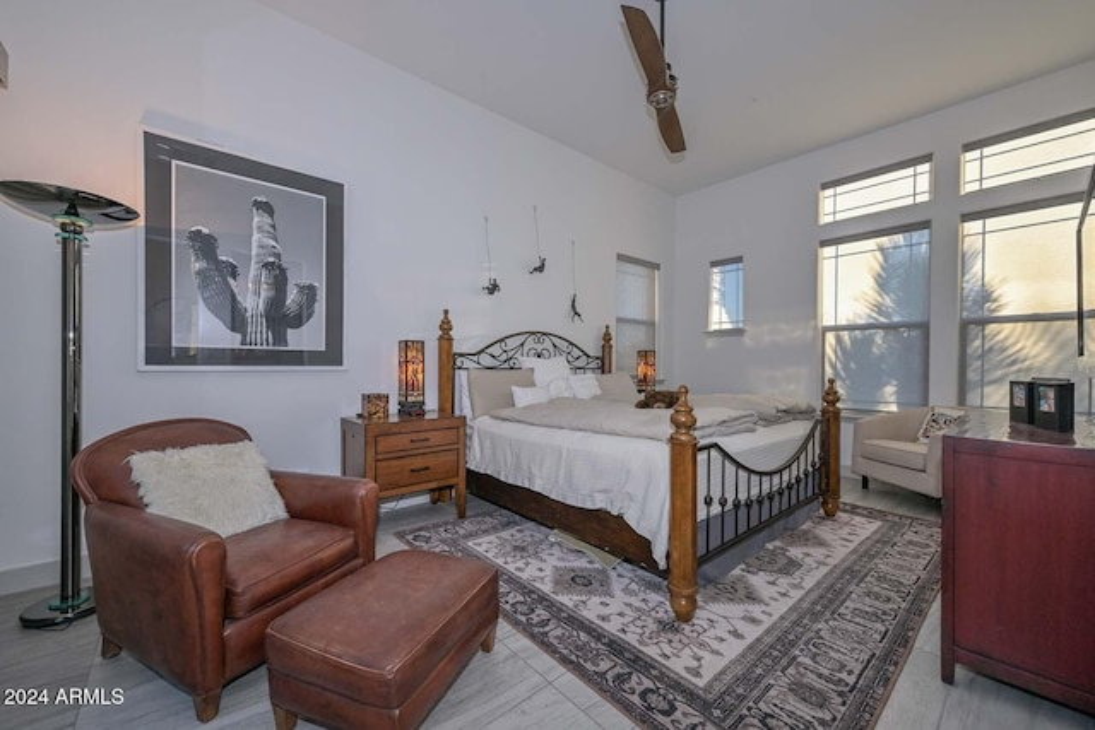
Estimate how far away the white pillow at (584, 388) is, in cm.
415.6
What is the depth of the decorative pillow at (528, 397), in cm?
376.6
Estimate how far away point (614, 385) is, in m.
4.516
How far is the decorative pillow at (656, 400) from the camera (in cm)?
314.1
